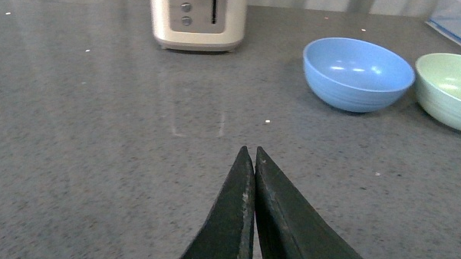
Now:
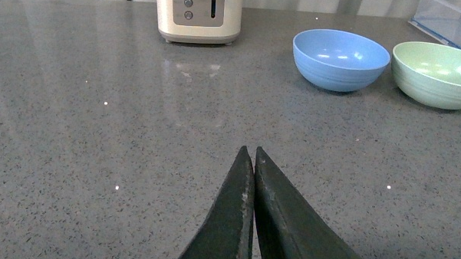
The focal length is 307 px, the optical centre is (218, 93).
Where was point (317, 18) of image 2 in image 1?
[326, 18]
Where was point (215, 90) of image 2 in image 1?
[216, 110]
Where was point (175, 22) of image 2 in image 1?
[171, 28]
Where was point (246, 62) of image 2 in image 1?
[250, 73]
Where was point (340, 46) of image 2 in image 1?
[355, 57]
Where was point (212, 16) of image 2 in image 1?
[213, 22]
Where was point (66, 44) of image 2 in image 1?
[52, 51]
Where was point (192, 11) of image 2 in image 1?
[191, 17]
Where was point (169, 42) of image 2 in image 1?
[166, 49]
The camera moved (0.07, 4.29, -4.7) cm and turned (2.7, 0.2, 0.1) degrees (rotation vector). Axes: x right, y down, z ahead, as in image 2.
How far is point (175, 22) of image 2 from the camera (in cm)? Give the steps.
In image 1: (171, 28)
Lens distortion: small
Without the rotation = (171, 28) rotated by (-2.7, -0.2, -0.1) degrees = (170, 43)
Shift in y = 43 - 22 = 21 px
Pixels from centre = 43 - 93 = -50 px
Depth = (focal length * move down - pixels from centre * move ahead) / shift = (307 * 4.29 - (-50) * (-4.7)) / 21 = (1317.03 - 235) / 21 = 1082.03 / 21 = 51.5 cm
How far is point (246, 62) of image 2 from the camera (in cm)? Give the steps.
In image 1: (250, 73)
Lens distortion: small
Without the rotation = (250, 73) rotated by (-2.7, -0.2, -0.1) degrees = (249, 87)
Shift in y = 87 - 62 = 25 px
Pixels from centre = 87 - 93 = -6 px
Depth = (focal length * move down - pixels from centre * move ahead) / shift = (307 * 4.29 - (-6) * (-4.7)) / 25 = (1317.03 - 28.2) / 25 = 1288.83 / 25 = 51.6 cm
